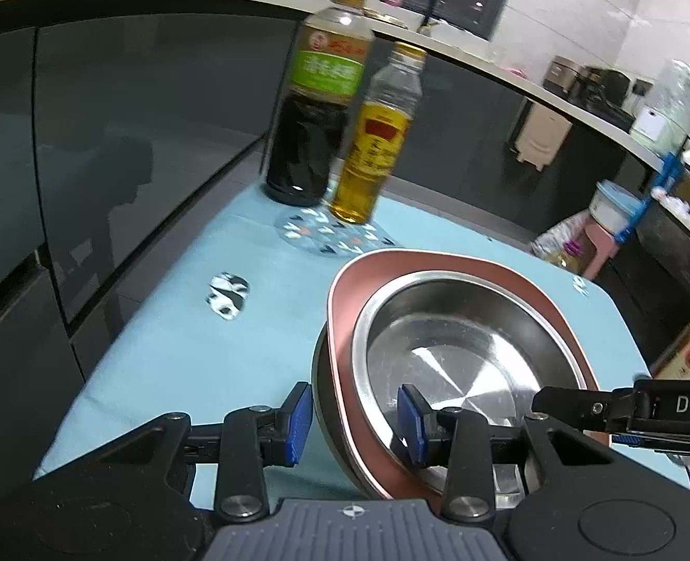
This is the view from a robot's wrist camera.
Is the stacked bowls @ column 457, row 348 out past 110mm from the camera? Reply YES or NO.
YES.
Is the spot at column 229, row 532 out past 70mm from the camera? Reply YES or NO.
NO.
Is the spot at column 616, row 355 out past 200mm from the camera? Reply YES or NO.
YES.
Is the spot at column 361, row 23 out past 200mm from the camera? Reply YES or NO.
YES.
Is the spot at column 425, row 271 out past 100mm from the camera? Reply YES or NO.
YES.
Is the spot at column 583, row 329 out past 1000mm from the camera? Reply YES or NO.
NO.
